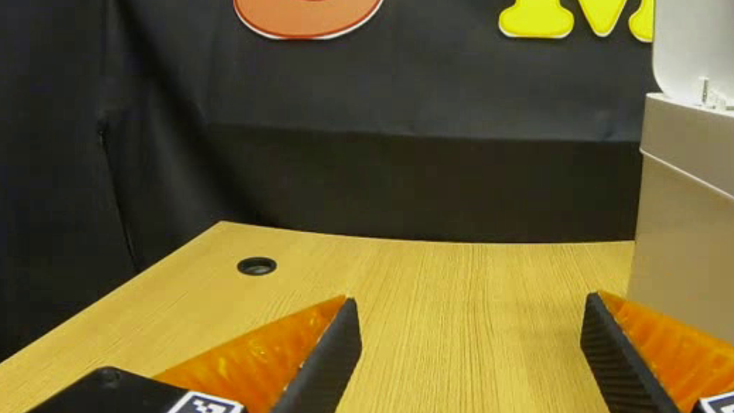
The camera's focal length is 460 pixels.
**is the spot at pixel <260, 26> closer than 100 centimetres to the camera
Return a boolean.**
true

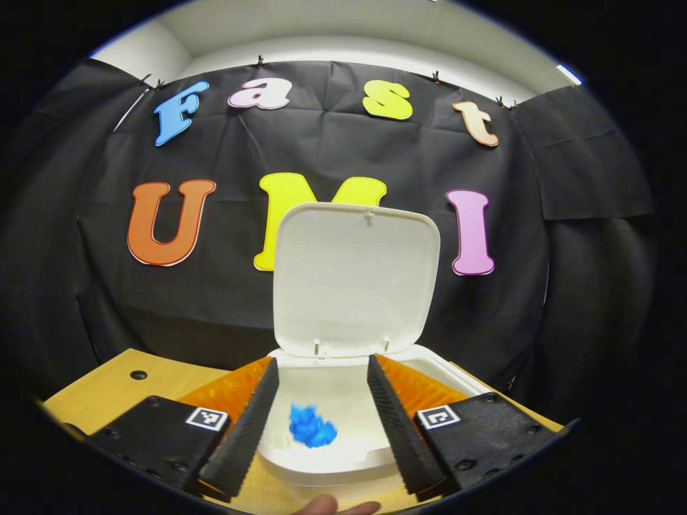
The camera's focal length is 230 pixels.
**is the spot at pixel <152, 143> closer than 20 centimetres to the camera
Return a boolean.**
false

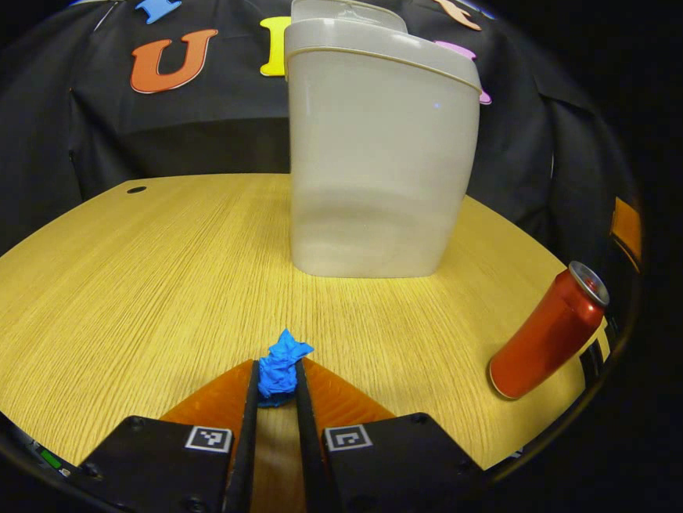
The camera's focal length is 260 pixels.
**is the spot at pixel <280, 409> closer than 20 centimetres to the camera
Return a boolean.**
true

